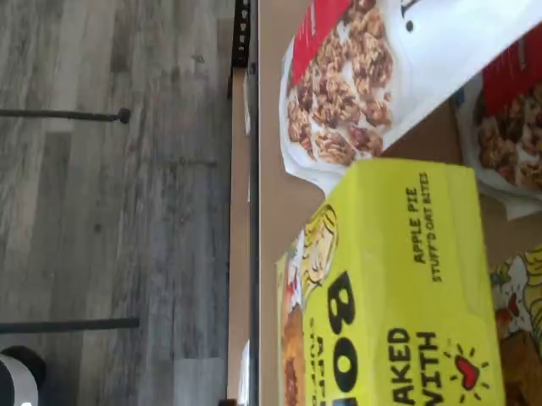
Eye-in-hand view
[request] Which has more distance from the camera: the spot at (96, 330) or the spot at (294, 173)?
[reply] The spot at (96, 330)
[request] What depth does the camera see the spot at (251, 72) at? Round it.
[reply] Around 0.41 m
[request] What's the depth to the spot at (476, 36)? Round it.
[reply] Around 0.19 m
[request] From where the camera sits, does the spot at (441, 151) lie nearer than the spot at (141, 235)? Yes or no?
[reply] Yes
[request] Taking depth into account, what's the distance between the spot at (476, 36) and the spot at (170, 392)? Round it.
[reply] Around 0.91 m
